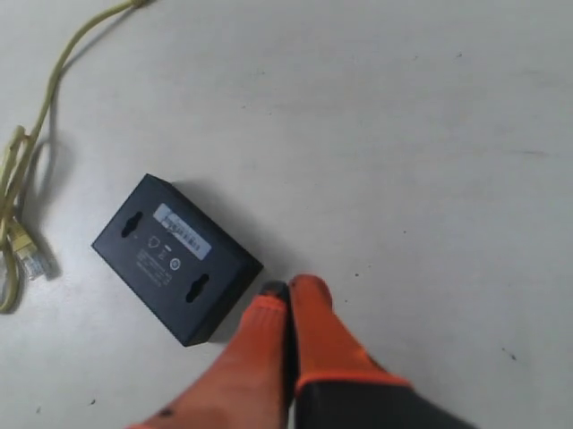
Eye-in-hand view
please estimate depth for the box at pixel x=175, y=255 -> approx. 23.6 cm
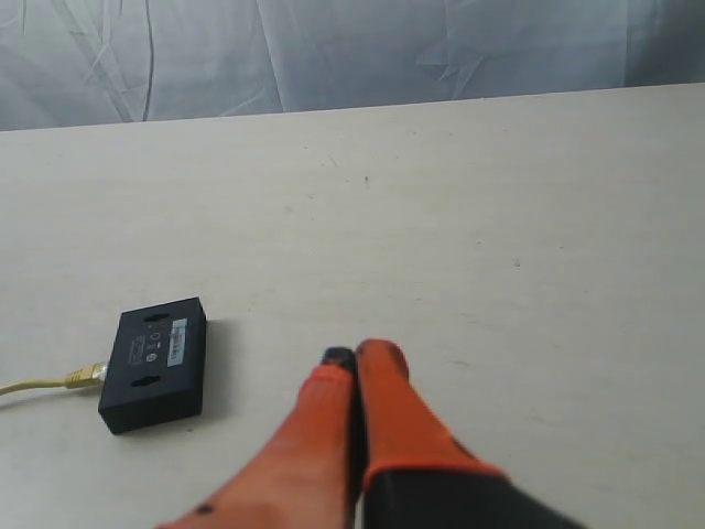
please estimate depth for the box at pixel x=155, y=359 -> approx. 33.8 cm
